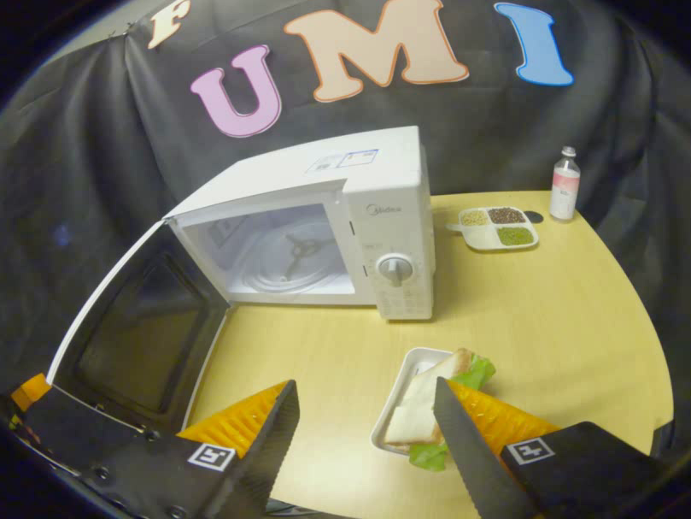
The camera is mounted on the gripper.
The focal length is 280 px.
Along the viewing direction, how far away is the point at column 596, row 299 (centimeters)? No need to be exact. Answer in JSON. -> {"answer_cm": 30}
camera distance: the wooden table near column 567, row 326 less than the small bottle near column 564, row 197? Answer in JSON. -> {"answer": true}
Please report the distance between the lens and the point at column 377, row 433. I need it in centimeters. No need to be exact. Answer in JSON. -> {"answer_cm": 26}
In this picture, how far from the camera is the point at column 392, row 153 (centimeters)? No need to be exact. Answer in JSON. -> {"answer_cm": 32}
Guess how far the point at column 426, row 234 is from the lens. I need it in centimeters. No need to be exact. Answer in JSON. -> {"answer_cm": 29}
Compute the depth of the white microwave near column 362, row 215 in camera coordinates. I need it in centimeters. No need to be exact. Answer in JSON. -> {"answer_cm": 29}
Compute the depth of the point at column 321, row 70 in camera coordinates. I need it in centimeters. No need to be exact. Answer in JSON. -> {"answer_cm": 49}
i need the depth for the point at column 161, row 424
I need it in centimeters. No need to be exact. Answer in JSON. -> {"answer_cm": 28}
